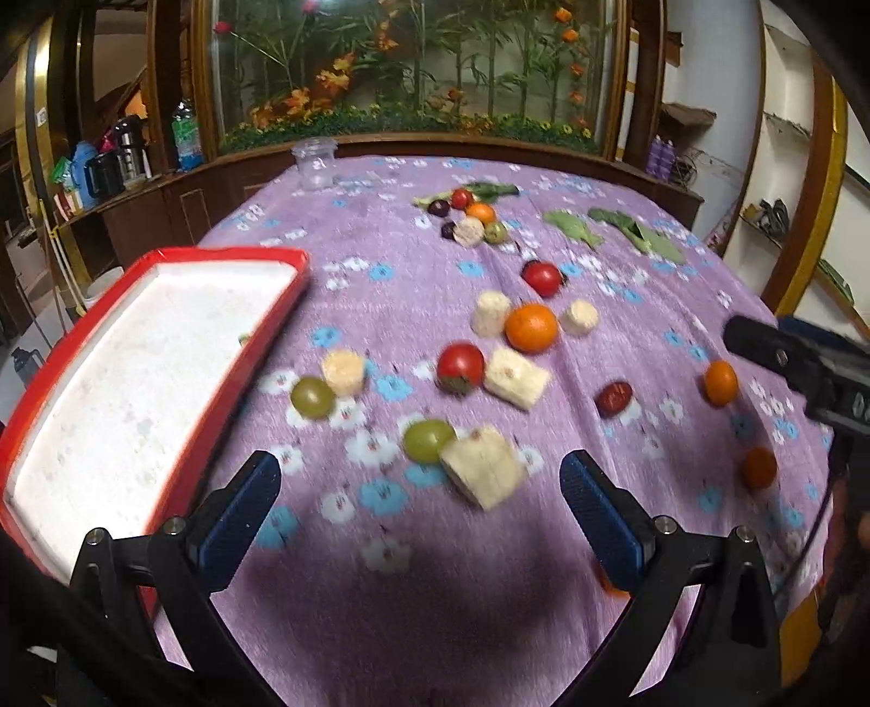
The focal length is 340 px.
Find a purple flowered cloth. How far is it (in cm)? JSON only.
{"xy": [413, 543], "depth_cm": 13.6}
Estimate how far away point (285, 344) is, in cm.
22.9
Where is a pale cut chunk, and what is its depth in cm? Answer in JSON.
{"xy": [482, 471], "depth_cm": 13.1}
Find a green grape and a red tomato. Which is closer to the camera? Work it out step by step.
Green grape: at (427, 440), depth ~ 15.7 cm
Red tomato: at (460, 364), depth ~ 18.6 cm
Compare the depths: 15.7 < 18.6
Closer to the camera: green grape
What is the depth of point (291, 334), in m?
0.237
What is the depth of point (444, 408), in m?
0.193
